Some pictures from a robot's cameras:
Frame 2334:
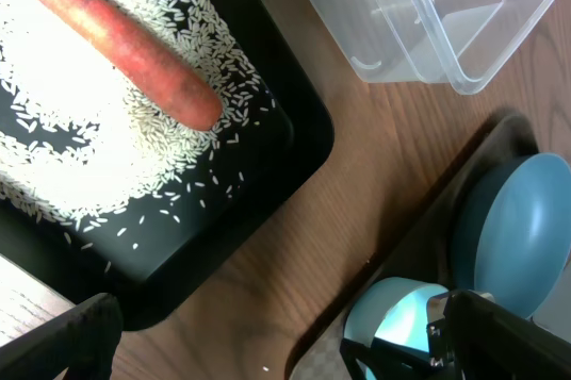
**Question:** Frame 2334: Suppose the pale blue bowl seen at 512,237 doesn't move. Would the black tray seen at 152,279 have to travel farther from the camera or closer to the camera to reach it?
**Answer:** farther

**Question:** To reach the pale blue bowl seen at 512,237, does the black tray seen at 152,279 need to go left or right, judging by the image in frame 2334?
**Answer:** right

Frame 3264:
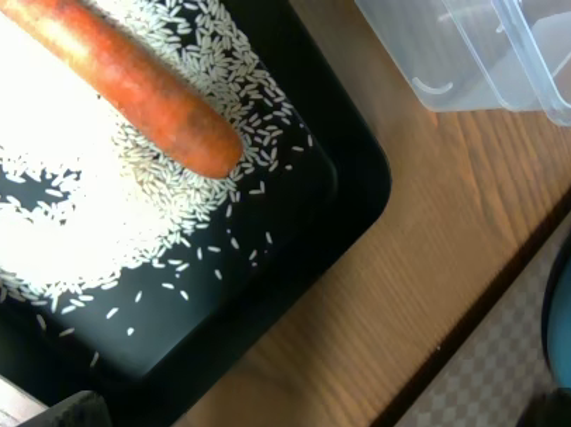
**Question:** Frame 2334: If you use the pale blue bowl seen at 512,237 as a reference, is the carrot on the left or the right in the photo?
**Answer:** left

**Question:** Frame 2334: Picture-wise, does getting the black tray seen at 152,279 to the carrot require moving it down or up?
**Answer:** up

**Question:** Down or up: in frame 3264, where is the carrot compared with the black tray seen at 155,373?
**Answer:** up

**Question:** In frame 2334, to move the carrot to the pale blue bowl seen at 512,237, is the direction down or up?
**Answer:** down

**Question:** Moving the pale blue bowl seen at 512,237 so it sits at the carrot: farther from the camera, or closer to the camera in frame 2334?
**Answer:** closer

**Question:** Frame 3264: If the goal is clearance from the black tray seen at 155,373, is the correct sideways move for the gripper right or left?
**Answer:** right

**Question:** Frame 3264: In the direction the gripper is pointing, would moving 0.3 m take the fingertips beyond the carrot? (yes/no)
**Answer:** yes

